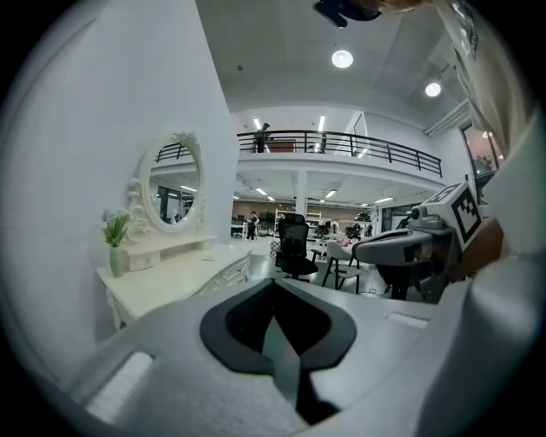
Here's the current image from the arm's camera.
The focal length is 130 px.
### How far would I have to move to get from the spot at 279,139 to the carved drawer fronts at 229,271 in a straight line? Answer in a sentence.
Taking depth into account, the spot at 279,139 and the carved drawer fronts at 229,271 are 4.01 m apart.

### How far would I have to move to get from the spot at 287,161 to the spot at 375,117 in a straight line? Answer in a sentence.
Taking depth into account, the spot at 287,161 and the spot at 375,117 are 3.78 m apart.

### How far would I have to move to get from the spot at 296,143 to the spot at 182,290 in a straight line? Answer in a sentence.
Taking depth into account, the spot at 296,143 and the spot at 182,290 are 4.08 m apart.

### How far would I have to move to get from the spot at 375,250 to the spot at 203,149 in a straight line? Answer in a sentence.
Taking depth into account, the spot at 375,250 and the spot at 203,149 are 1.25 m apart.

